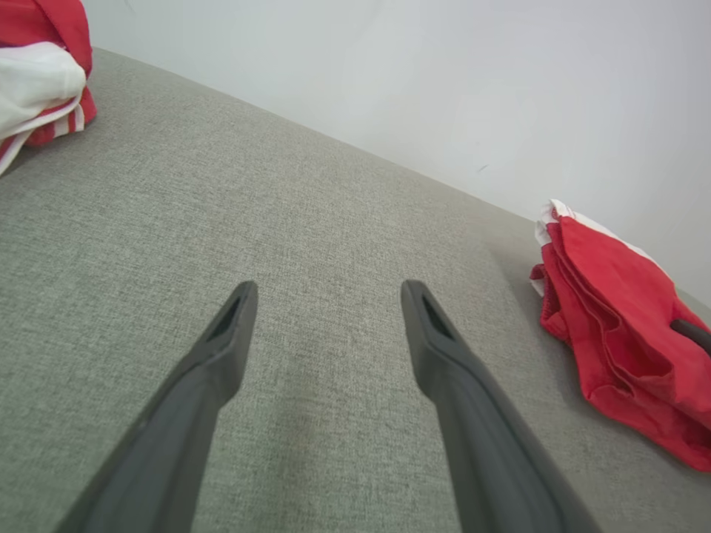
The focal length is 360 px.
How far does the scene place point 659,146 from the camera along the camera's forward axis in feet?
1.971

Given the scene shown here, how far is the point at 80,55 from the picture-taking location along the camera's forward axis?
17.9cm

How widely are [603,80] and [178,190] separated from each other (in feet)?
2.026

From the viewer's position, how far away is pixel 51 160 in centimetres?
17.5

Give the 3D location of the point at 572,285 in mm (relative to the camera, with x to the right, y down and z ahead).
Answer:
(143, 13, 246)

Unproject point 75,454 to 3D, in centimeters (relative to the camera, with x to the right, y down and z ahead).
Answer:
(-8.9, 6.0, 10.1)

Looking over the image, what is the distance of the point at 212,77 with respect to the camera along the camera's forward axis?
506mm

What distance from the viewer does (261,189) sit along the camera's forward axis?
0.234 metres

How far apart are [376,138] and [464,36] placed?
17.7 centimetres

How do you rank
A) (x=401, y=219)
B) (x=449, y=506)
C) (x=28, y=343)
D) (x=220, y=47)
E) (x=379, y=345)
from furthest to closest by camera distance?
1. (x=220, y=47)
2. (x=401, y=219)
3. (x=379, y=345)
4. (x=449, y=506)
5. (x=28, y=343)

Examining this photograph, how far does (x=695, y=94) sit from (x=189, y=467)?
2.574 feet

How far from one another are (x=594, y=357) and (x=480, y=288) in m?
0.081

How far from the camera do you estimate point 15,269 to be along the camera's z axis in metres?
0.128

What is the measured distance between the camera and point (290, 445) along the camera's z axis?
132 millimetres

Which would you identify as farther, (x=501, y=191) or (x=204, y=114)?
(x=501, y=191)

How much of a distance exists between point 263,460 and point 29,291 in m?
0.112

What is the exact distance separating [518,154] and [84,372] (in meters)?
0.641

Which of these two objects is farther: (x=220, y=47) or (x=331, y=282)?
(x=220, y=47)

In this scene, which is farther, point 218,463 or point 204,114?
point 204,114

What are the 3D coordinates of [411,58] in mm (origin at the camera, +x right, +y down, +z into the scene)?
(78, -290, 516)

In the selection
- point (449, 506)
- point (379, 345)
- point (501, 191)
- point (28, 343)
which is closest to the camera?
point (28, 343)

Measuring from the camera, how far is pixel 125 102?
25.1 centimetres

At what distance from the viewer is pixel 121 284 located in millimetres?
144
